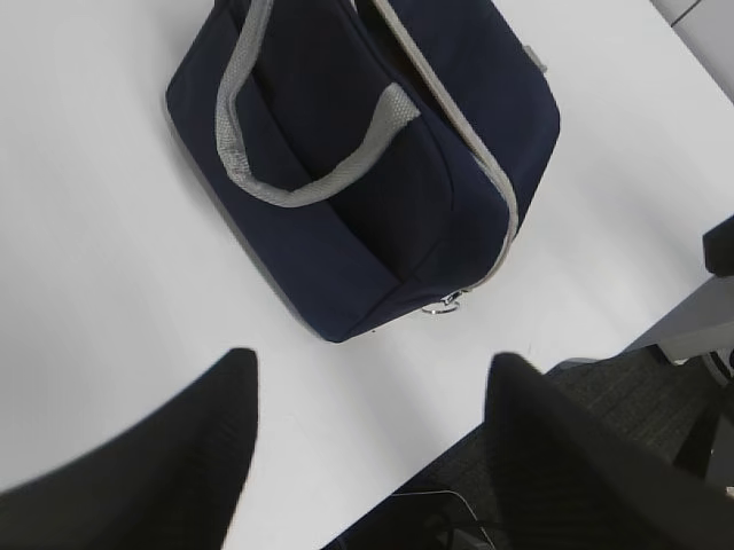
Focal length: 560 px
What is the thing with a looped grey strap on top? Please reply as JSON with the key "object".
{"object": "bag"}
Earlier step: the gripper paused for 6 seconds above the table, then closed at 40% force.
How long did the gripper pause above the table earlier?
It paused for 6 seconds.
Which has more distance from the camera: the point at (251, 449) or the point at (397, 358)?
The point at (397, 358) lies farther out.
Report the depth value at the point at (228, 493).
Looks like 9.8 centimetres.
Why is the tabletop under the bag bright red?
It isn't red; it's white.
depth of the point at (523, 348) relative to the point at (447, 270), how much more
I'd say 16.1 centimetres.
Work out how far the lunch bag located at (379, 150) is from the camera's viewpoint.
28.3 centimetres, roughly.
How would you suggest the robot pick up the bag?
Grip it by the raised grey strap and lift slowly, since the fabric sides may give way.
